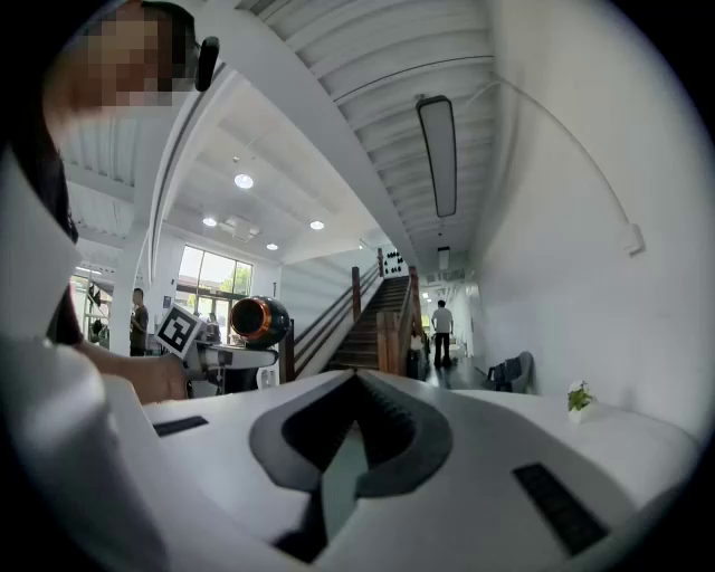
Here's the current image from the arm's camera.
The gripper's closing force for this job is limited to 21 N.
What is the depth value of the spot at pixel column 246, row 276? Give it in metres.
7.54 m
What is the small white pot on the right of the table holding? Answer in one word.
Plant
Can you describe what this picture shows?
A fisheye view shows dark gripper jaws over a white table, with a person at the left holding a device with a black-and-white square marker, and a bright room with stairs and other people behind.
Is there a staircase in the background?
Yes, a staircase with railings goes up in the background.
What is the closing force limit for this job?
It is 21 N.
